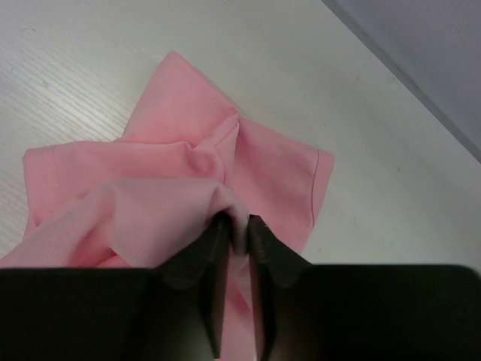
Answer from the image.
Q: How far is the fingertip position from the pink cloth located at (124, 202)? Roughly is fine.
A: 0.06 m
